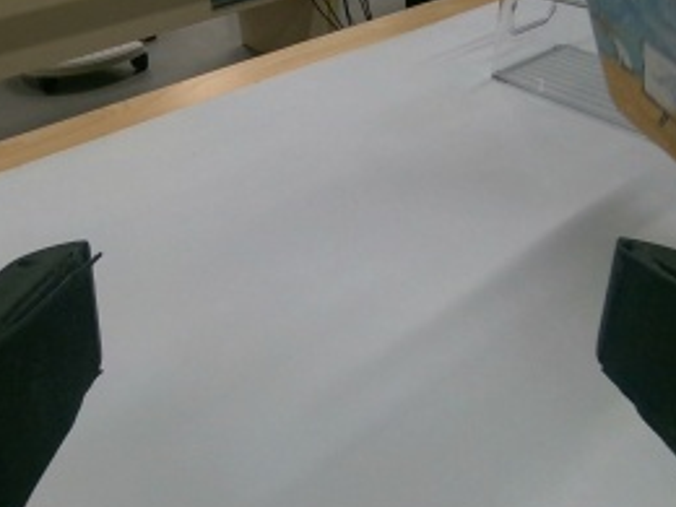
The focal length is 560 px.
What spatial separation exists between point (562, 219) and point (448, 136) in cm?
10.5

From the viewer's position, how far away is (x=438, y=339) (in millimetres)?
253

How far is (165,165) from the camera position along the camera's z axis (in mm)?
371

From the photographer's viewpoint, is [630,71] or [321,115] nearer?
[630,71]

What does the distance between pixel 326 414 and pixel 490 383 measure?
0.068m

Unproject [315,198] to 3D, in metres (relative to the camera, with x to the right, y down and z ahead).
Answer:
(-0.014, -0.033, 0.336)

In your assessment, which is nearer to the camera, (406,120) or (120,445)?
(120,445)

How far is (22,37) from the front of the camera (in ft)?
4.039

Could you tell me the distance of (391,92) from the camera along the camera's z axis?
442mm

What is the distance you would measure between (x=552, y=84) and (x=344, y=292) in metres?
0.268

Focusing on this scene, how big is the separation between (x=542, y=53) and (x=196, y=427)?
406 millimetres

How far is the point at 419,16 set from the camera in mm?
609

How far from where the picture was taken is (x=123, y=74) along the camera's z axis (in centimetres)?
198.8

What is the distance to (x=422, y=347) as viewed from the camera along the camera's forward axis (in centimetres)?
25.0

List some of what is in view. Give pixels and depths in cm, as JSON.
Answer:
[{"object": "tray", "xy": [568, 68], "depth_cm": 45.5}]

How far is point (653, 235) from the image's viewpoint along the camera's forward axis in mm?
304

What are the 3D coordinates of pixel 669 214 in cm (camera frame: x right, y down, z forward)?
(17.6, -2.1, 31.6)

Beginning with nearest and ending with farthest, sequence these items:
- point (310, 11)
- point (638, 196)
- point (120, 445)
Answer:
point (120, 445) → point (638, 196) → point (310, 11)
